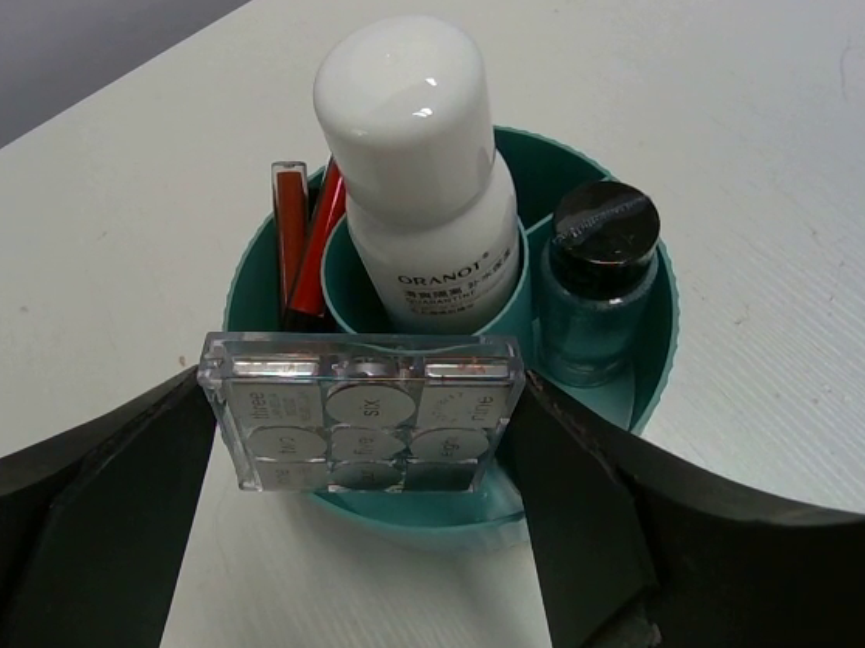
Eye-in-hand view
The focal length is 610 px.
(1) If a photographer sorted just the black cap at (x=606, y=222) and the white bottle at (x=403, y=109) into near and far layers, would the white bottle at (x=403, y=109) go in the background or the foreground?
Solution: the foreground
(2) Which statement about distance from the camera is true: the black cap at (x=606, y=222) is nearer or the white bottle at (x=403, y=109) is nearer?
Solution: the white bottle is nearer
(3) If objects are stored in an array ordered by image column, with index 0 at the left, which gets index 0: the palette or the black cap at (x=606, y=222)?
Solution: the palette
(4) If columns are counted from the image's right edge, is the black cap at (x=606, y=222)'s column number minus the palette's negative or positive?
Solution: negative
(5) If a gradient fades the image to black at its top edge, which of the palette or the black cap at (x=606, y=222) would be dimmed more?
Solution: the black cap
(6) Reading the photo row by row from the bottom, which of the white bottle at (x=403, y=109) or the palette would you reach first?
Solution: the palette
